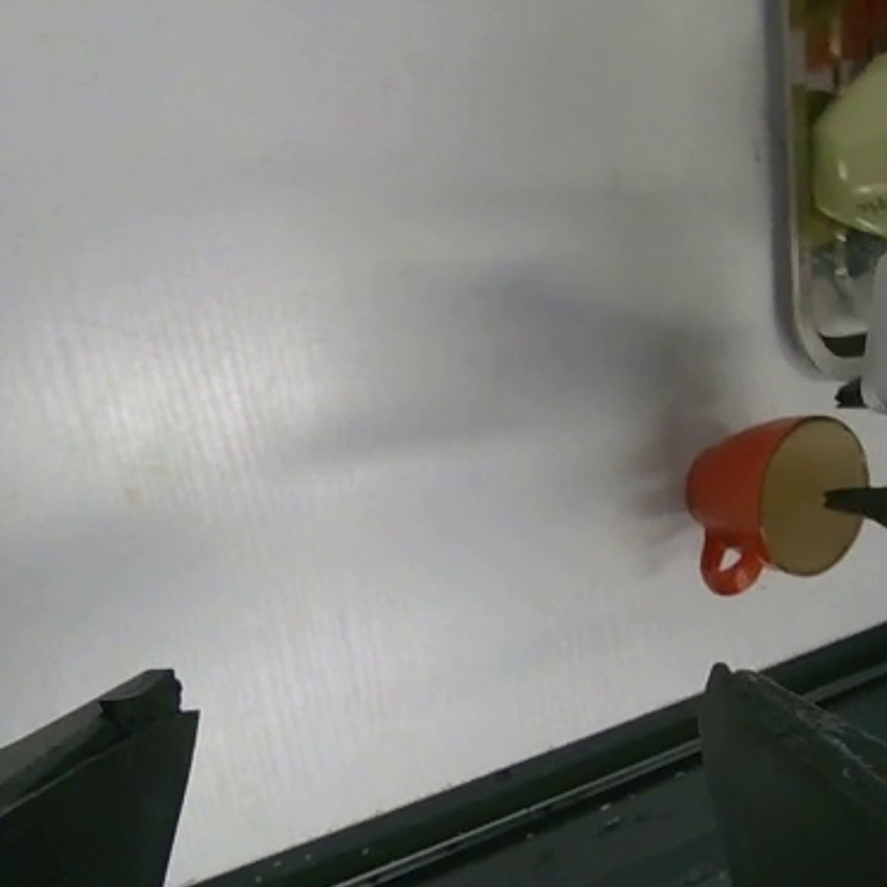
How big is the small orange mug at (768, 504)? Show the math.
Actual size ≈ 6.8 cm
Edge pixels: (699, 521), (868, 480)
Size in pixels = √((868 − 699)² + (521 − 480)²) = 174 px
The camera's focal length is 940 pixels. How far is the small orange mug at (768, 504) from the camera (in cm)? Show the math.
Depth = focal length × actual size ÷ size in pixels = 940 × 6.8 ÷ 174 = 36.7 cm
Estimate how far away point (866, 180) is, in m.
0.386
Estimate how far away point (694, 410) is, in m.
0.405
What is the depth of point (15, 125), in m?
0.264
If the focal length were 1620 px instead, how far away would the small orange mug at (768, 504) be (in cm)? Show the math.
Depth = focal length × actual size ÷ size in pixels = 1620 × 6.8 ÷ 174 = 63.3 cm
